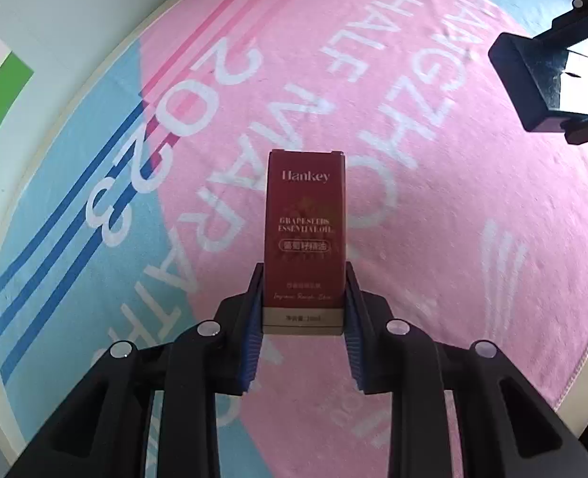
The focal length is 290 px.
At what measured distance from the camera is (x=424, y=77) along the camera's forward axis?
0.19m

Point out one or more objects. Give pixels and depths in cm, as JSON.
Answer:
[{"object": "dark red carton", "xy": [305, 237], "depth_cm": 10.1}]

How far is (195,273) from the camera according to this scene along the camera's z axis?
193mm

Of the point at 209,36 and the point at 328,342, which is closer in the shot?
the point at 328,342

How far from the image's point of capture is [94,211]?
8.82 inches

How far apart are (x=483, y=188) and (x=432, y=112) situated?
0.222 feet

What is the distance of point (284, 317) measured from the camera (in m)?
0.10

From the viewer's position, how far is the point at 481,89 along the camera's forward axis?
0.18m

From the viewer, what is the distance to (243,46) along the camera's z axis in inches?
9.04

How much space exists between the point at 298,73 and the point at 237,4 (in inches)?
5.99

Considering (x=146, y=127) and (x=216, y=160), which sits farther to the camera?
(x=146, y=127)

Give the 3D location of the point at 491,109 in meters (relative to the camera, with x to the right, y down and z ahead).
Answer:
(0.154, -0.096, 0.174)

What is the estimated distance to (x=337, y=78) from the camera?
203 millimetres

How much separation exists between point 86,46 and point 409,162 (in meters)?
0.42

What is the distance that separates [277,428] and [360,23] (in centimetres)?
33.4

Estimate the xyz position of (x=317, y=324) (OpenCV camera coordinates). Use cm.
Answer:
(0.8, 3.0, 9.9)

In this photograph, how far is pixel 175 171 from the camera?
213 millimetres

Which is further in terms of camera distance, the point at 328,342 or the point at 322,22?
the point at 322,22
